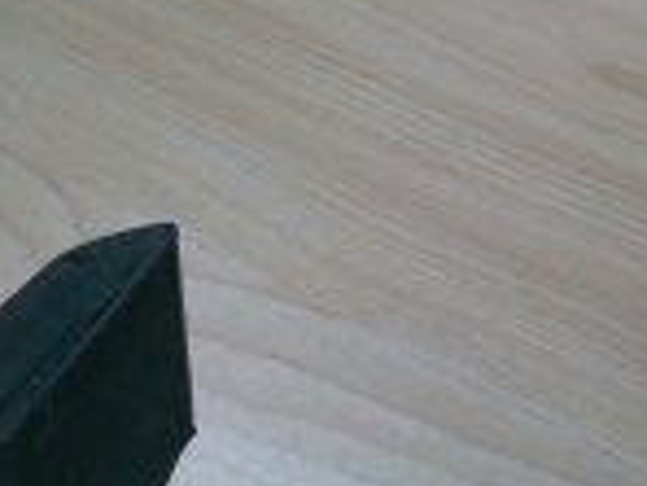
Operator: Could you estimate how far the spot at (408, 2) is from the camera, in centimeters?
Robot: Around 25.7cm
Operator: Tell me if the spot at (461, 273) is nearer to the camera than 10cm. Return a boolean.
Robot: False
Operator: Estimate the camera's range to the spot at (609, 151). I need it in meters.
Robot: Around 0.212m
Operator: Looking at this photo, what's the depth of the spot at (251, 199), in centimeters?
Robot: Around 22.3cm
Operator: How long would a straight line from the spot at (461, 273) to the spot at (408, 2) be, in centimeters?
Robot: Around 9.3cm
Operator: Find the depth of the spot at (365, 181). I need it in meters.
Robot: Around 0.220m
